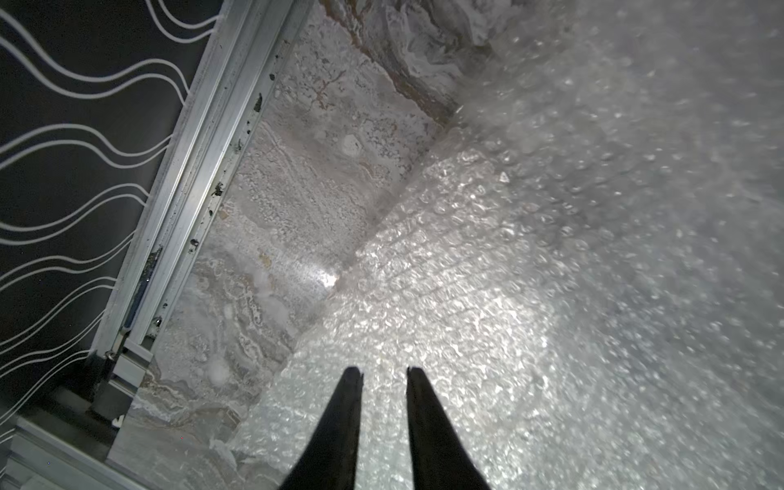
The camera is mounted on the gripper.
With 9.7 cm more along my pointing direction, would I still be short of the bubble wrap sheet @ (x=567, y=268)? No
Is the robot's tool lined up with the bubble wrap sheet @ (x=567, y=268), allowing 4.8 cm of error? No
